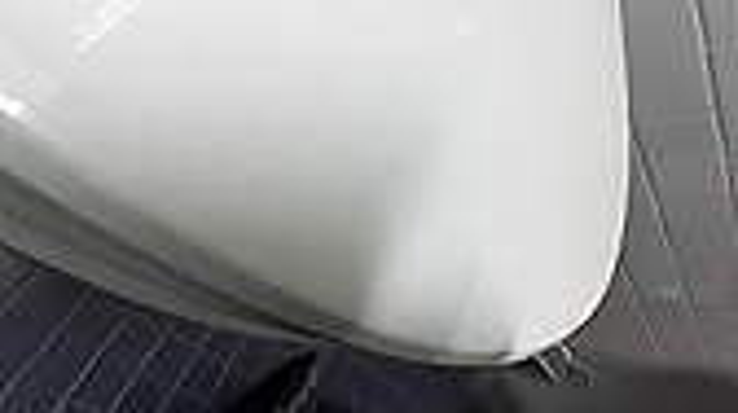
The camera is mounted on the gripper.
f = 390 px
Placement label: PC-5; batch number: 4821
[request] Work out how far the point at [586, 336] is from the point seen at [683, 221]. Answer in millimeters. Roughly is fine. Return JSON.
[reply] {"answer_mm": 589}
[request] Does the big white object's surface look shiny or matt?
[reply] It looks shiny, with bright reflections on it.
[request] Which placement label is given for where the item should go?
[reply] The placement label given is PC-5.
[request] What's the distance between the point at [687, 287] and the point at [239, 349] in millimeters? Roughly is fine. Return JSON.
[reply] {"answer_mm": 773}
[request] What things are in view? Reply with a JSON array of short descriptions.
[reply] ["large glossy white object with a rounded corner", "grey tiled surface", "dark bluish tiled surface", "dark pointed object at the bottom edge", "dark blurry shape at the lower right"]
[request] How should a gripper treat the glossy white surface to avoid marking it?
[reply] Touch it gently with soft or padded contacts, and avoid scraping its smooth finish.
